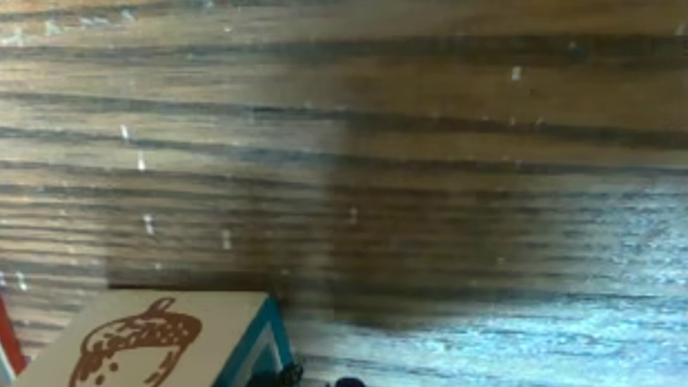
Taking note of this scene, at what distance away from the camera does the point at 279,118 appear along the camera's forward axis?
0.314 ft

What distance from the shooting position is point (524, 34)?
8.2 cm

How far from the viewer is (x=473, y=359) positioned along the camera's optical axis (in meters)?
0.105

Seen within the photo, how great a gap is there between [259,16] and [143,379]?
0.049m

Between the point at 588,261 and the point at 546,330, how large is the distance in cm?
1.2

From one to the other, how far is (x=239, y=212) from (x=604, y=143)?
0.050m

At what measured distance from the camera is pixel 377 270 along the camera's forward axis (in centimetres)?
10.3

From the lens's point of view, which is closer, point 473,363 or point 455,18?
point 455,18

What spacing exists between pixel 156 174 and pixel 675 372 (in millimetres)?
76

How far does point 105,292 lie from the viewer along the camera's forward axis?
0.119 metres

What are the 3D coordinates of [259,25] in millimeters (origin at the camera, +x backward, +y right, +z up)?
(-90, -11, 21)

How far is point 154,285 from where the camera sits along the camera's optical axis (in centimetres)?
11.6

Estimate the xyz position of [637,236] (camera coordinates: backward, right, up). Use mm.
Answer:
(-90, 36, -5)

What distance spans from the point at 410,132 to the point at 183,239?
40 mm

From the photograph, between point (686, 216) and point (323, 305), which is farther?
point (323, 305)

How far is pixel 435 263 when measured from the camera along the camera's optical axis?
0.100 metres

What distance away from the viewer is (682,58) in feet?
0.259

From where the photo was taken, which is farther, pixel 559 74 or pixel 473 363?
pixel 473 363

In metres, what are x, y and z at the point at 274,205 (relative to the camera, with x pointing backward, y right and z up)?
(-0.102, -0.010, -0.002)

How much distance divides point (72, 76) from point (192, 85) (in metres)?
0.019

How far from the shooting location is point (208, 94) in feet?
0.319
